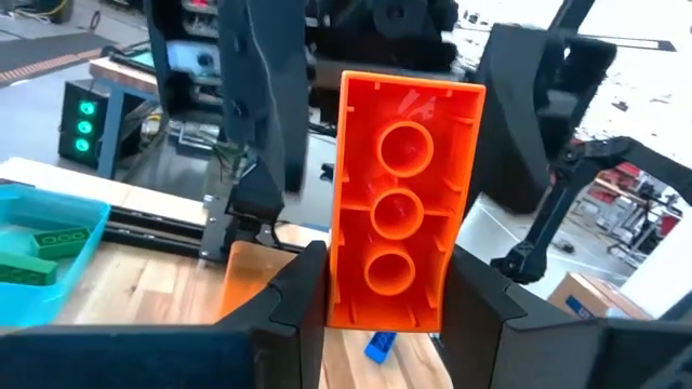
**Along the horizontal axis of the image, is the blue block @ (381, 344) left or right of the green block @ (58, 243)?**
right

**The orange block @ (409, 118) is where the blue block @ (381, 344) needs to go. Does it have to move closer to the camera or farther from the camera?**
closer

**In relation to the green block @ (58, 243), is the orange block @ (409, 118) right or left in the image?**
right

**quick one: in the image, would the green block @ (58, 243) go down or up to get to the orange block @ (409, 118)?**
up

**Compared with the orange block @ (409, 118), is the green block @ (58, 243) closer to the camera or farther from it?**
farther

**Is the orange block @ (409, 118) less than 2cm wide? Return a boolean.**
false

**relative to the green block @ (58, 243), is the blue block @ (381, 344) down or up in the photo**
down

